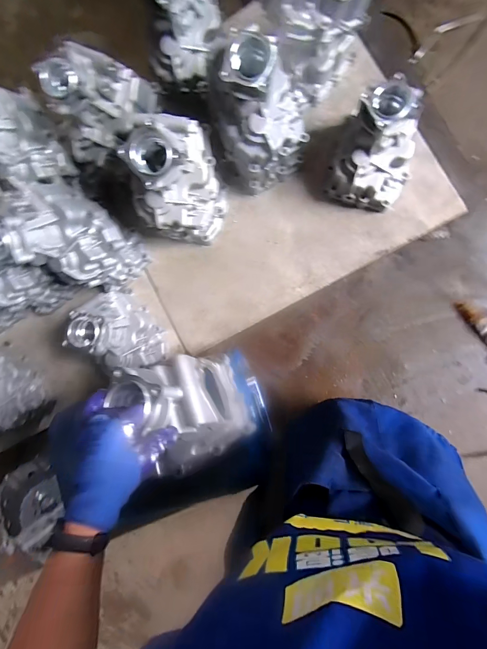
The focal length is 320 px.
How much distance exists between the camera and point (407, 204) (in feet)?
2.668

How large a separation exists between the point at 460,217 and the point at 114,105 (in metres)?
0.839

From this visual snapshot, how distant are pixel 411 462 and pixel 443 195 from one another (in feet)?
2.083

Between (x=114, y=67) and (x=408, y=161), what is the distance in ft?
2.237

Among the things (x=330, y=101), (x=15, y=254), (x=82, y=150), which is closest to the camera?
(x=15, y=254)

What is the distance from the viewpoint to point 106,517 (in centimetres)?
36.0

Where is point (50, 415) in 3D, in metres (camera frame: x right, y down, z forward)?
(-0.590, 0.280, 0.991)

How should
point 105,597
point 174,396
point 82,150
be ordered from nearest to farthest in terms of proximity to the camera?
point 174,396
point 82,150
point 105,597

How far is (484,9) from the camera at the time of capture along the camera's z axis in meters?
1.149

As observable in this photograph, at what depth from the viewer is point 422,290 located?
80.1 cm

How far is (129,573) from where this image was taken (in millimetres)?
1359

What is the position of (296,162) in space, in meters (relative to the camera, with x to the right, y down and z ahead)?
(0.132, -0.406, 0.810)

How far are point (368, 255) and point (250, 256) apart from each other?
0.300 metres

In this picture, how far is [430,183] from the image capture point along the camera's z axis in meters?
0.794

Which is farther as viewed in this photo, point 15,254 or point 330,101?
point 330,101

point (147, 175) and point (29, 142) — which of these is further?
point (29, 142)

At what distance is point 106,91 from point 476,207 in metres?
0.885

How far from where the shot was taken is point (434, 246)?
0.794 m

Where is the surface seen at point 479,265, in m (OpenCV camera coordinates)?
(0.578, -0.146, 0.794)

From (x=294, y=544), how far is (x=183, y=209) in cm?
66.7

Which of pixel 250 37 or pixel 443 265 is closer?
pixel 250 37

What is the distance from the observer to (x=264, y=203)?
863 mm

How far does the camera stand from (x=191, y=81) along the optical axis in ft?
2.435
